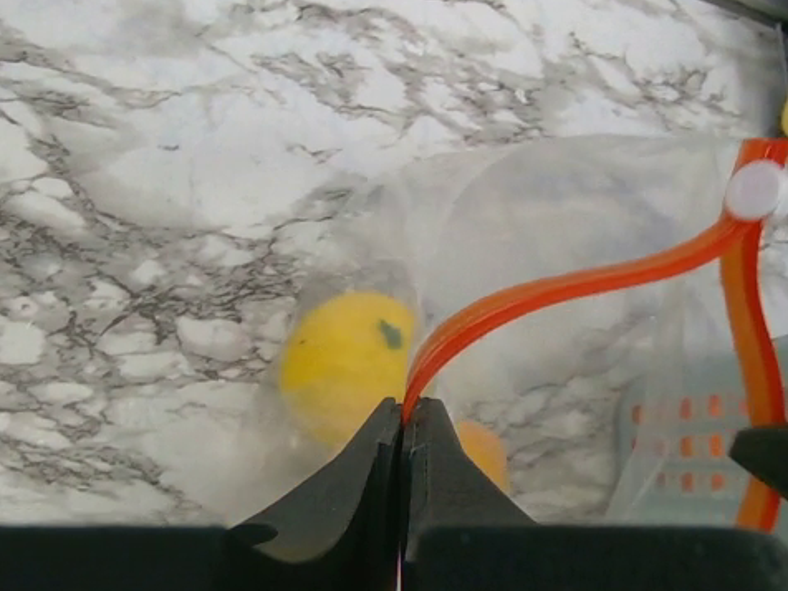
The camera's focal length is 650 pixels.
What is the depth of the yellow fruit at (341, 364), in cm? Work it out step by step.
Physical size ≈ 7.6 cm
Endpoints: (292, 407), (408, 309)
Apparent size = √((408 − 292)² + (407 − 309)²) = 152 px
Depth = focal length × physical size / apparent size = 650 × 7.6 / 152 = 32.5 cm
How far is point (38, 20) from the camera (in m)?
0.339
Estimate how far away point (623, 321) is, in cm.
47.8
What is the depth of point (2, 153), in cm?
32.0
